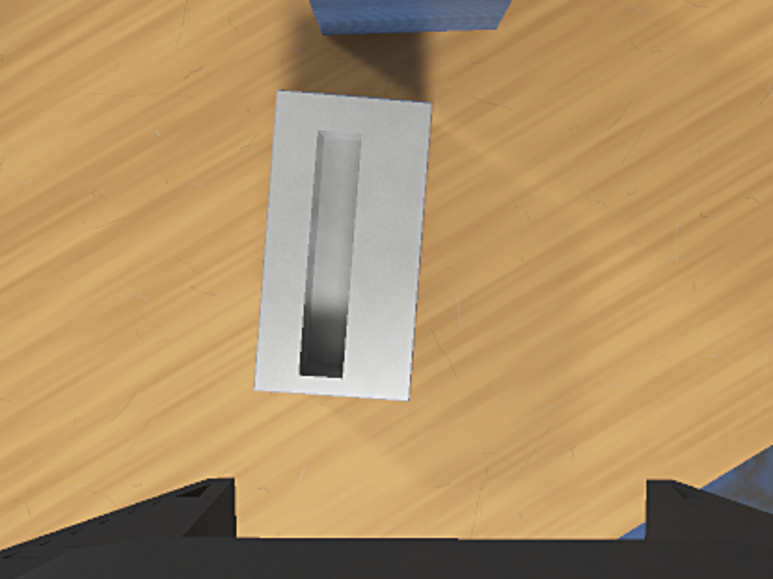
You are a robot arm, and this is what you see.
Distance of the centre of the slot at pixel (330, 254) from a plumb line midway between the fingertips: 4.3 centimetres
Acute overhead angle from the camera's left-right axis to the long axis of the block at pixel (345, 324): 86°
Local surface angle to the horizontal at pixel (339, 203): 0°
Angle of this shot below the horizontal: 85°
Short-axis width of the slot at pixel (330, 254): 1.4 centimetres
